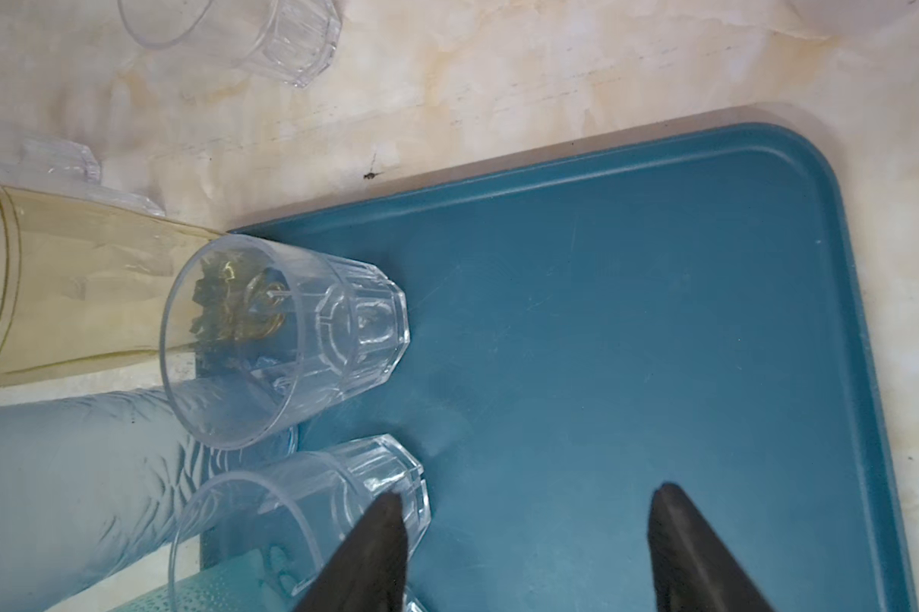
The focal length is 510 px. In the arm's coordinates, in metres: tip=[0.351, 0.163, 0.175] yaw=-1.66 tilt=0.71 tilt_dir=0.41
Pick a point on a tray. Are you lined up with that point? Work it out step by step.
Tray: at (640, 345)
Going straight down, the gripper lands at: (659, 396)
Error right in the picture: about -0.008 m
Error up in the picture: about 0.021 m
Picture right, in the arm's axes = (cos(yaw), sin(yaw)) = (cos(-1.66), sin(-1.66)) = (-0.089, -0.996)
Picture up, in the arm's axes = (-sin(yaw), cos(yaw)) = (0.996, -0.089)
Move = error right * picture right + error up * picture up = -0.008 * (-0.089, -0.996) + 0.021 * (0.996, -0.089) = (0.022, 0.006) m
Target = tip + move = (0.351, 0.163) + (0.022, 0.006) = (0.373, 0.169) m
Length of the move = sqrt(0.022^2 + 0.006^2) = 0.023 m
Lined up (within 0.02 m)? 0.023 >= 0.02, so no
